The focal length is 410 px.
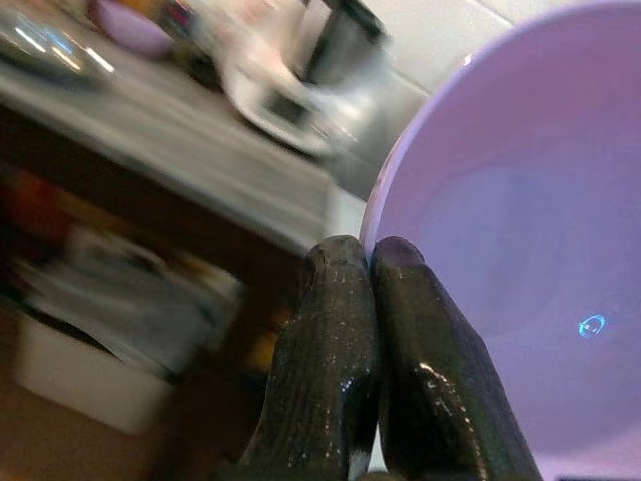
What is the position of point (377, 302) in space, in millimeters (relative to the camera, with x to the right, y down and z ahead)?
(10, 12, 74)

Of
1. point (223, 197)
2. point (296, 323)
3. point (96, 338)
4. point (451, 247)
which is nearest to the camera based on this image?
point (296, 323)

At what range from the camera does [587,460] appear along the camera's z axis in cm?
14.0

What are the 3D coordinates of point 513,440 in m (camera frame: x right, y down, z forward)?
(0.027, 0.028, 0.056)

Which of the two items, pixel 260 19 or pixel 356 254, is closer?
pixel 356 254

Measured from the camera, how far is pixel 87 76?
52.4 cm

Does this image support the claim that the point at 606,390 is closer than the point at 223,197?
Yes

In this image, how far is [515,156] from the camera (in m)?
0.13

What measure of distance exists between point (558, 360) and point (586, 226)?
50 millimetres

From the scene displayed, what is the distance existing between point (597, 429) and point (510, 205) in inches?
3.39

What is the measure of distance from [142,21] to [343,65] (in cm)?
48.1

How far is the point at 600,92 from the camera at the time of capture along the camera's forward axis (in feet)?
0.40

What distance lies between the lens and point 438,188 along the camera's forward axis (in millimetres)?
128

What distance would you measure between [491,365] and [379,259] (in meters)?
0.03

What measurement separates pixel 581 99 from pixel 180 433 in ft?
2.79

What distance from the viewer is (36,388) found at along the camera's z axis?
907mm

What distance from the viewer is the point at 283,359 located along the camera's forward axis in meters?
0.06

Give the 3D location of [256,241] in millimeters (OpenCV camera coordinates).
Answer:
(-75, 8, 474)

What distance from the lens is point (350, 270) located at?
7.7 cm

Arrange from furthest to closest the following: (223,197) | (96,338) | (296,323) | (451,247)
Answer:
(96,338)
(223,197)
(451,247)
(296,323)

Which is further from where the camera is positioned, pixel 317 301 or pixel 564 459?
pixel 564 459

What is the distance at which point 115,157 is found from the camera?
1.450ft
